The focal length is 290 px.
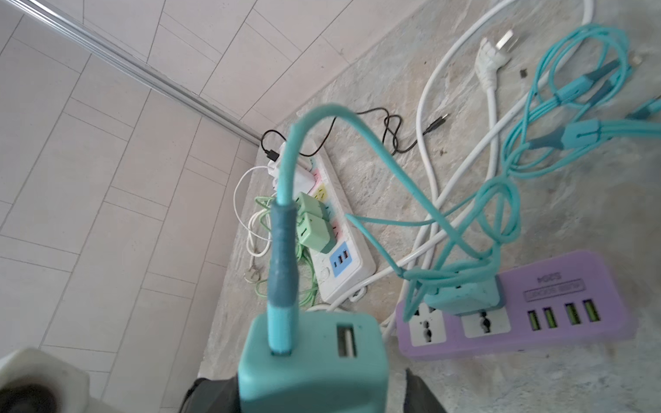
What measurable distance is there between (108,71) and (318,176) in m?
0.641

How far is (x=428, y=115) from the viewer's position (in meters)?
0.392

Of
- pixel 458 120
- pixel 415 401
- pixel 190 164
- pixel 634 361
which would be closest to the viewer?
pixel 415 401

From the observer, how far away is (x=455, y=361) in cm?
25.5

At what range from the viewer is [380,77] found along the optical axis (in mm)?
511

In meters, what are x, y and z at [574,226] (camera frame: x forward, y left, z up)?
(0.228, -0.188, -0.015)

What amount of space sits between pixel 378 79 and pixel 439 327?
40.3cm

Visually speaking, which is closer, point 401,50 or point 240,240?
point 401,50

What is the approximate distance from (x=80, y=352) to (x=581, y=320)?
2.727ft

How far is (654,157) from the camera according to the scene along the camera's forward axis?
8.28 inches

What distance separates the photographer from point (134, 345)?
65.2 centimetres

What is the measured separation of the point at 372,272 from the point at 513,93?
23.4 cm

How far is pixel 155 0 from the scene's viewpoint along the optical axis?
0.605 m

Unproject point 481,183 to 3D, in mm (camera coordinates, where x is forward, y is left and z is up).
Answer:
(300, -152, 21)

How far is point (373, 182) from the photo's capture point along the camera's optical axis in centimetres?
42.7

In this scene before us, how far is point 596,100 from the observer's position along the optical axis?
9.70 inches

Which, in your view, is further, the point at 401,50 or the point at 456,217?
the point at 401,50
